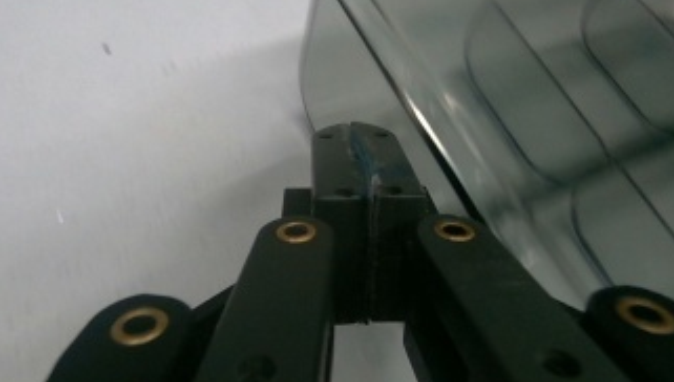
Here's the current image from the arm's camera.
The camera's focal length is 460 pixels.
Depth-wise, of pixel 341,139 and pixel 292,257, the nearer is pixel 292,257.
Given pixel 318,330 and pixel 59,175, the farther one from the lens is pixel 59,175.
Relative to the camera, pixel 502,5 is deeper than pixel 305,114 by 0.042m.
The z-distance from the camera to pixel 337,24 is 0.153m.
